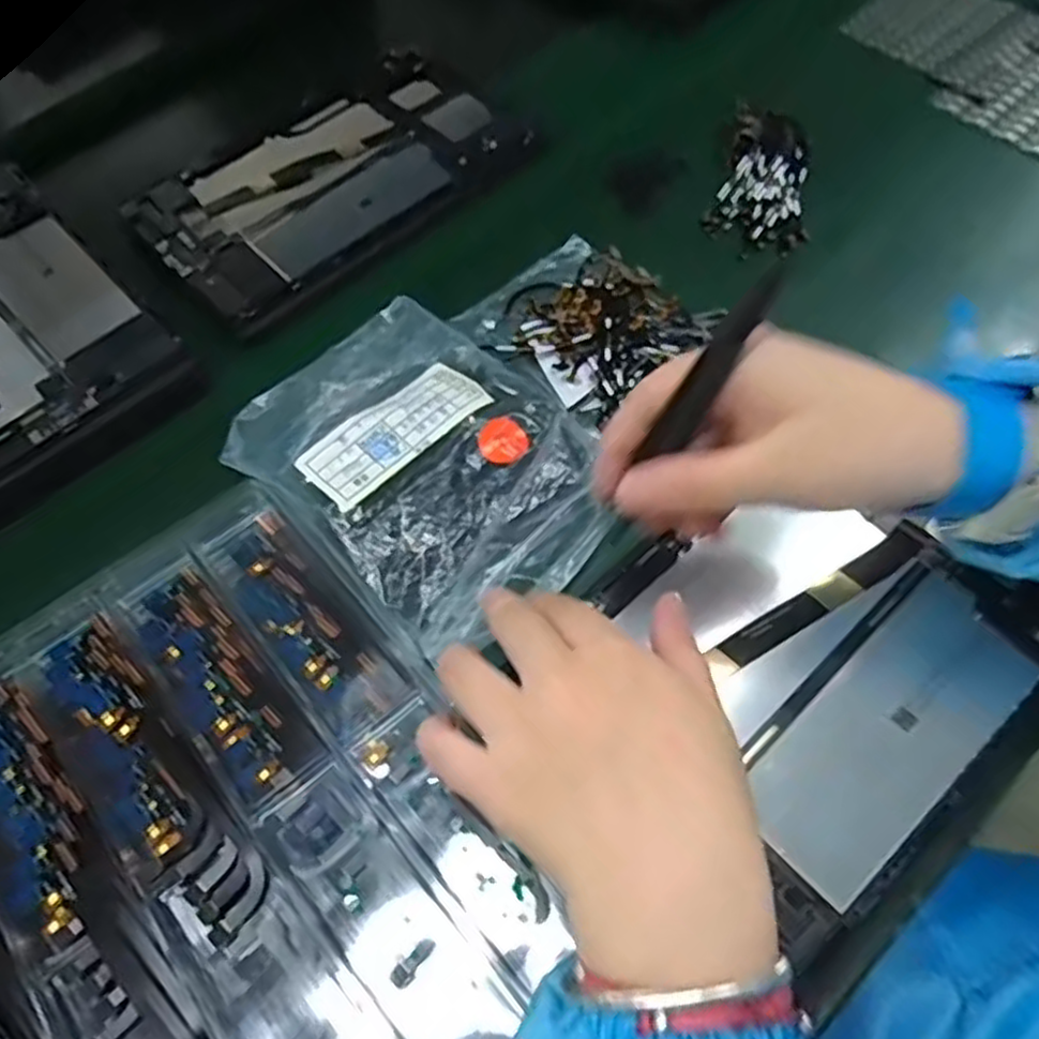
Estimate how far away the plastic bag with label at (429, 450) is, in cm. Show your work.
Edge pixels: (316, 357), (557, 591)
Physical size ≈ 16.2 cm
Apparent size = √((557 − 316)² + (591 − 357)²) = 336 px
Focal length ≈ 760 px
Depth = focal length × physical size / apparent size = 760 × 16.2 / 336 = 36.6 cm
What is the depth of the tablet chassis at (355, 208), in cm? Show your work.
Edge pixels: (174, 277), (468, 88)
Physical size ≈ 22.4 cm
Apparent size = √((468 − 174)² + (277 − 88)²) = 350 px
Depth = focal length × physical size / apparent size = 760 × 22.4 / 350 = 48.6 cm
